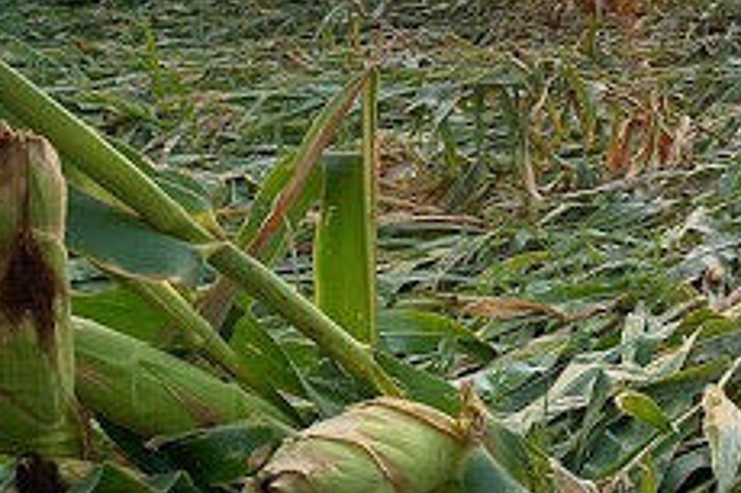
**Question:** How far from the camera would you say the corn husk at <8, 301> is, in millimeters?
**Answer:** It's roughly 1296 mm from the lens.

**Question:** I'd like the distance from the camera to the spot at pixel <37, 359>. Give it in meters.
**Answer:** Looks like 1.32 m.

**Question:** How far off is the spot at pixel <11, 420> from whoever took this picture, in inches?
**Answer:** 54 in, roughly.

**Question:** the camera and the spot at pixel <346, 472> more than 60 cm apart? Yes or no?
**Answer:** Yes

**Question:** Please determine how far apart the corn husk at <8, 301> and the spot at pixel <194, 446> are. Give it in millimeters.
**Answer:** About 207 mm apart.

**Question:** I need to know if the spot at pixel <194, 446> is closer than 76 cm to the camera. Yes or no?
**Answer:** No

